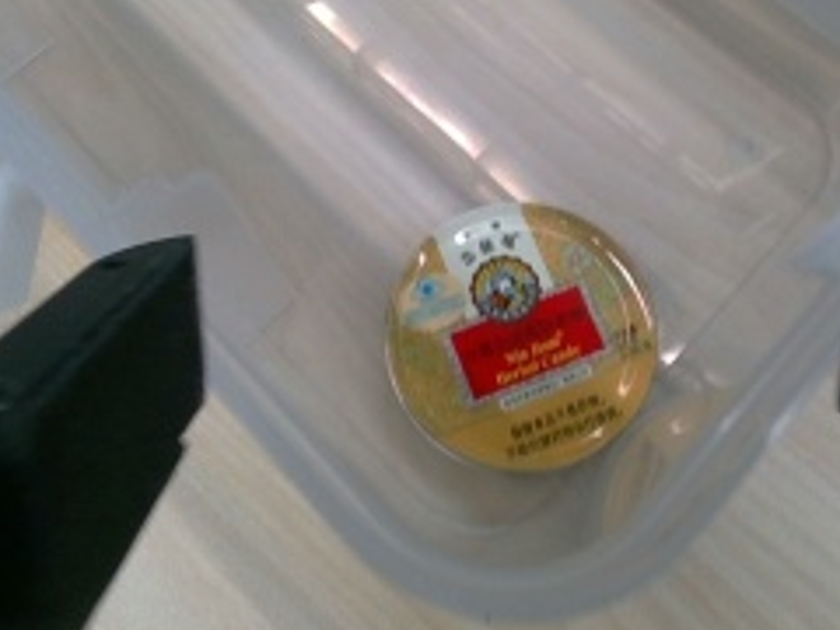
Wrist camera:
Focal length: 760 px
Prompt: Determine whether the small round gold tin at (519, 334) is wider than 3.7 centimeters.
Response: yes

